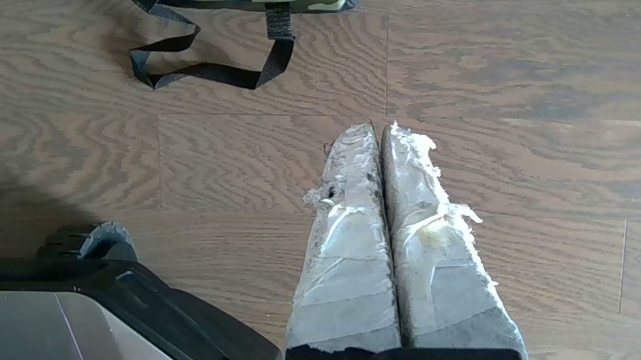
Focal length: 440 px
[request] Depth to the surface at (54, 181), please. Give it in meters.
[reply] 0.606 m
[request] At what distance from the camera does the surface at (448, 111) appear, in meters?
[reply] 0.551 m
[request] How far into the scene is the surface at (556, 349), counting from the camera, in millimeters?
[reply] 582 mm
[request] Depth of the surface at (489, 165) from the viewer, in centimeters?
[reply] 55.4 cm
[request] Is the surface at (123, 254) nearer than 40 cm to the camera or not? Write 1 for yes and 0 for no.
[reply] 0
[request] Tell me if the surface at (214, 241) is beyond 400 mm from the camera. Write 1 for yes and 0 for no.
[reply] 1
